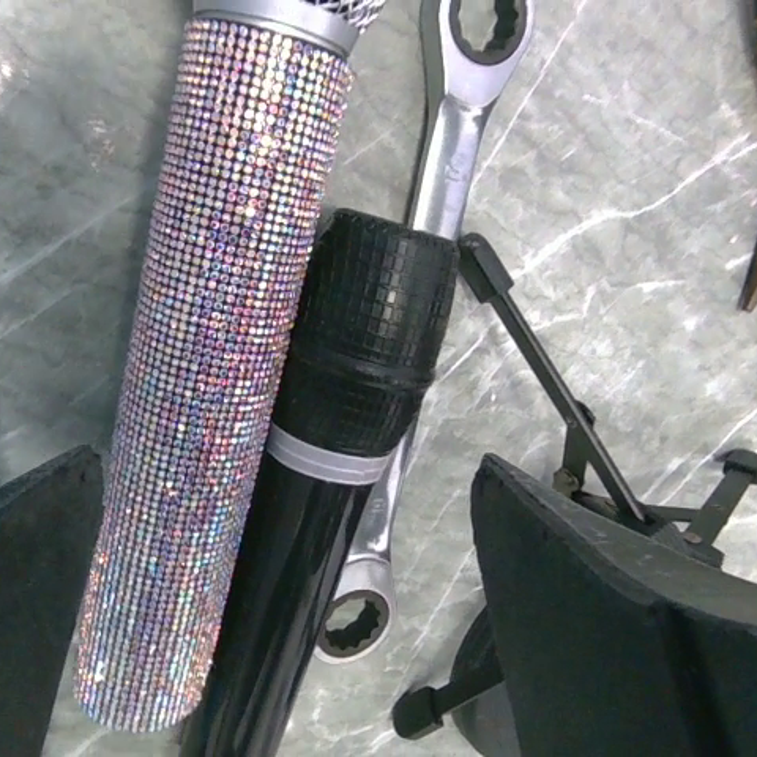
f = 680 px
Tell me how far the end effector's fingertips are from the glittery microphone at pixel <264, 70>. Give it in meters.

0.084

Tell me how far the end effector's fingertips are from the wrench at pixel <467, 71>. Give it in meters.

0.125

